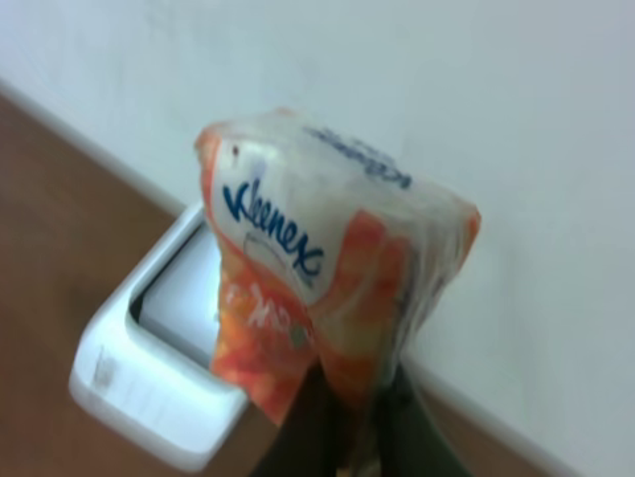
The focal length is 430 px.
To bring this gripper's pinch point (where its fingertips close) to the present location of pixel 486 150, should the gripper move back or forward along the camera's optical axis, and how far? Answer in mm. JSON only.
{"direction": "forward", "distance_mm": 132}

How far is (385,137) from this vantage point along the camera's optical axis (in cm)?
24.7

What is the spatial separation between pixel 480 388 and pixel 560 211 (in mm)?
180

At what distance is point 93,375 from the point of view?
239 mm

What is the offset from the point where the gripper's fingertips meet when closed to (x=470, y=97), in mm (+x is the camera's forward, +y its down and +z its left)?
(120, -107, -72)

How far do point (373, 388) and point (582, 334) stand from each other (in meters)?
0.253

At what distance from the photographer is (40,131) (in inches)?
13.93

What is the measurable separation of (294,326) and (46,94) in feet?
1.142

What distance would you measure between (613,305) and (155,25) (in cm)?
32.7

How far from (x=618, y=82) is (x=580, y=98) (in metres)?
0.016

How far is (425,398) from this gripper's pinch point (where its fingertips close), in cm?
26.9

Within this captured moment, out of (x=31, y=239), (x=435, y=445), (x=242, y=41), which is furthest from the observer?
(x=31, y=239)

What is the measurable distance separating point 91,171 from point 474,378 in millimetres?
347

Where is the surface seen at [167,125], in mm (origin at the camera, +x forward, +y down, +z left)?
(311, -80, 106)

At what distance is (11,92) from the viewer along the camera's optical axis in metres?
0.359

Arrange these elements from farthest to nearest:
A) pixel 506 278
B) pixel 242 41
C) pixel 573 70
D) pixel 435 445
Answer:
pixel 506 278, pixel 242 41, pixel 573 70, pixel 435 445

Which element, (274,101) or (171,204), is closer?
(274,101)

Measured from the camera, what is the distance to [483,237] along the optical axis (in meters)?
0.259

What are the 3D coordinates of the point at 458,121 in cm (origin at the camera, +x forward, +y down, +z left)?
(22.4, -6.2, -7.5)

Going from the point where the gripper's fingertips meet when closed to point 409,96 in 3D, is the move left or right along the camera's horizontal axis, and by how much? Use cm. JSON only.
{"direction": "right", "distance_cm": 4.4}

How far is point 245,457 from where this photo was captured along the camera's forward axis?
0.265m

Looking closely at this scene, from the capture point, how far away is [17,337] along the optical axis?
0.261 metres

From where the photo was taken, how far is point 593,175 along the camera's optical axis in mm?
210

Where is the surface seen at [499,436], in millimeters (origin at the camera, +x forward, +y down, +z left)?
(337, 160, -147)

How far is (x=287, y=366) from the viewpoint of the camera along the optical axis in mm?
98

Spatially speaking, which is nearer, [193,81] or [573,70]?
[573,70]

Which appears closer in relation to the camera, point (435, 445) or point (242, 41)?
point (435, 445)
